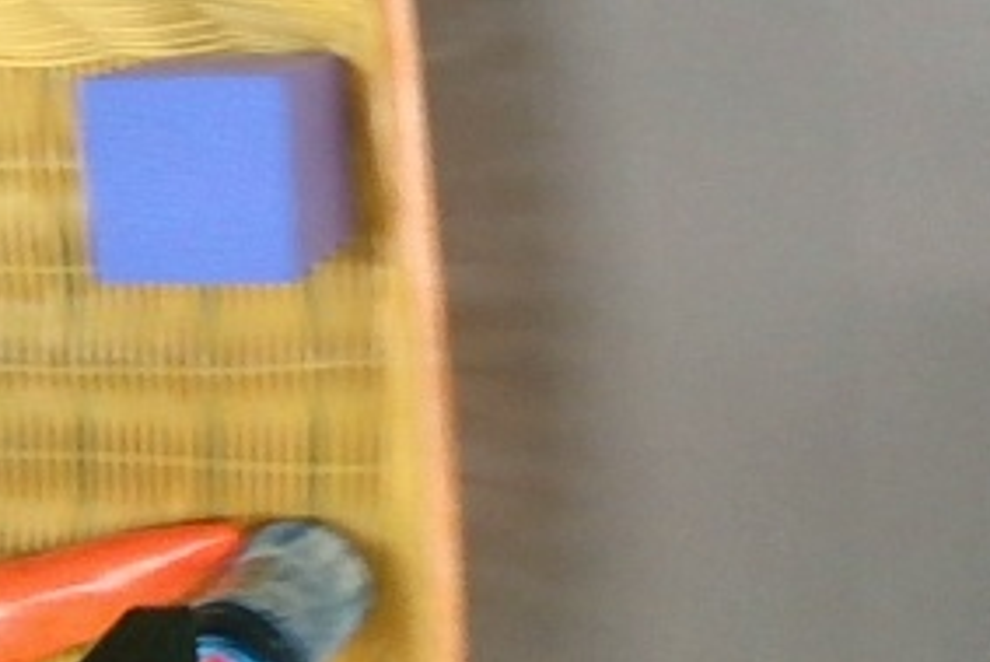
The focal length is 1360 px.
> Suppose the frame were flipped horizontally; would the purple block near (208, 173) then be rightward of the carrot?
No
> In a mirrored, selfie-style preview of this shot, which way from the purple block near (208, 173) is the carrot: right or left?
Right
